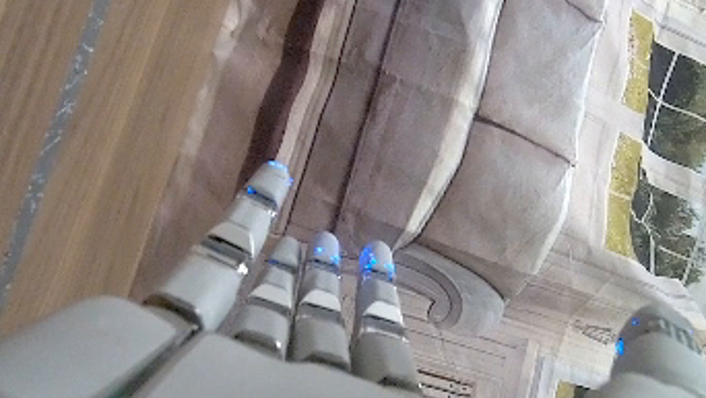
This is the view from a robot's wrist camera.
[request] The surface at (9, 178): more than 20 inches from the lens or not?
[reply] No
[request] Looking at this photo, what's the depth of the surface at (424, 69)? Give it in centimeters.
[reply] 54.5 centimeters
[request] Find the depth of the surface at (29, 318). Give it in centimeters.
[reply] 30.9 centimeters
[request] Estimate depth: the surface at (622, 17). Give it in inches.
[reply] 25.5 inches
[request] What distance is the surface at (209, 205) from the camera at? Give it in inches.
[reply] 20.7 inches
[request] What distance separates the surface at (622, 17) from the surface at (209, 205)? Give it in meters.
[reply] 0.597 meters
